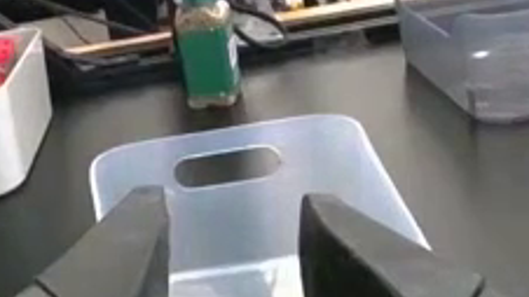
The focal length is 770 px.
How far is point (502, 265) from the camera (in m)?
0.387
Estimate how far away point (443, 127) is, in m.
0.545
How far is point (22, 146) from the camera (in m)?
0.595
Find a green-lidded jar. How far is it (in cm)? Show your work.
Pixel: (204, 12)
Opposite edges: (179, 46), (234, 38)
Size in the image = sqrt((234 - 179)^2 + (46 - 38)^2) = 56 px
True size: about 4.8 cm
Depth = focal length * true size / size in the image = 770 * 4.8 / 56 = 66.0 cm
